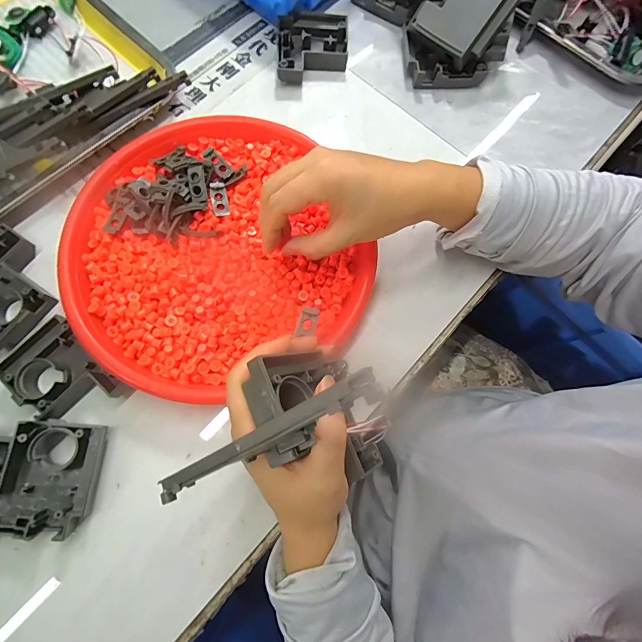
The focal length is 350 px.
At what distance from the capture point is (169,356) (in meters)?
0.270

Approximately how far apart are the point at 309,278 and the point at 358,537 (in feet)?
0.900

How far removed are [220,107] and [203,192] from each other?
131mm

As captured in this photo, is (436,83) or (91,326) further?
(436,83)

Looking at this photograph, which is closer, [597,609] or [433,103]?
[597,609]

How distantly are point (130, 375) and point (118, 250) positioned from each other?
10.8 centimetres

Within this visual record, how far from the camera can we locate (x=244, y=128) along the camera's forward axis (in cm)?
32.9

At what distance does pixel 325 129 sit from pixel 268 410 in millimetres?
319

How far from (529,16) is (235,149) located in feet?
1.213

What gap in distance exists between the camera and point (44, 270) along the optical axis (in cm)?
31.1

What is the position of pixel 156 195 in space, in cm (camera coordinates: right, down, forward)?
(-13.9, -10.6, 29.4)

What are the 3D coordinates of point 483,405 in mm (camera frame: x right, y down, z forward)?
(171, 89, 367)

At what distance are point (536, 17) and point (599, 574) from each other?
1.725ft

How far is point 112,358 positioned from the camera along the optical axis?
262 millimetres

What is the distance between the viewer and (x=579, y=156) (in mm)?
368

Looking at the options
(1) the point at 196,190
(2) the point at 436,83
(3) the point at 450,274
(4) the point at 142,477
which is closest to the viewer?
(4) the point at 142,477

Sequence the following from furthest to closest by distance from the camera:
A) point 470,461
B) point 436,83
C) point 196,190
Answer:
point 436,83 → point 196,190 → point 470,461

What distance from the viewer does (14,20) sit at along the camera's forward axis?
14.29 inches

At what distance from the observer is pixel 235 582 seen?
26.1cm

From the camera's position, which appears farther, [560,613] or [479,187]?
[479,187]

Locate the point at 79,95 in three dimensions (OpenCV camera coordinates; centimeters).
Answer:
(-23.4, -21.9, 33.8)

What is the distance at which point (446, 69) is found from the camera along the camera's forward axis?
37.1 centimetres

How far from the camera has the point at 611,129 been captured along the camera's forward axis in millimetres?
377
